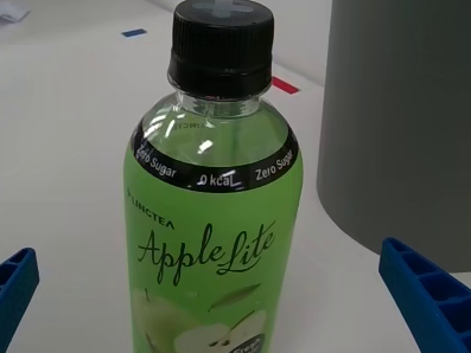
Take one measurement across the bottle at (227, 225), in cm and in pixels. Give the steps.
True span ≈ 5.7 cm
Edges: (127, 225), (293, 225)
Apparent span = 293 − 127 = 166 px
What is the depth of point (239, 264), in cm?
14.9
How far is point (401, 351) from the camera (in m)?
0.271
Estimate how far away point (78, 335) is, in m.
0.268
